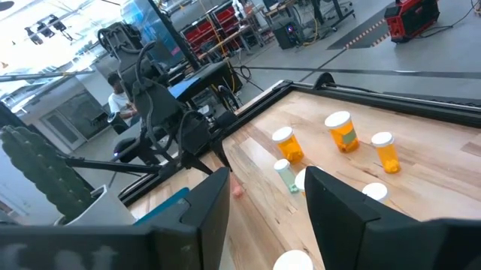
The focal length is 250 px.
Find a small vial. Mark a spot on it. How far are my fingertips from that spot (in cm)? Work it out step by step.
Where the fingertips would meet: pixel (267, 179), depth ≈ 10.9 cm
Small vial: pixel (383, 139), depth ≈ 34.2 cm
Ahead = object depth - fingertip depth = 34.2 - 10.9 = 23.3 cm
Right of the fingertips ≈ 18.7 cm
Down from the fingertips ≈ -1.7 cm
Straight-line distance = sqrt(ahead^2 + right^2 + down^2) = sqrt(23.3^2 + 18.7^2 + (-1.7)^2) = 29.9 cm
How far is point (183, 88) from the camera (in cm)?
129.2
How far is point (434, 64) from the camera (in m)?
2.235
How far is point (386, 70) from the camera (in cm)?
261.2
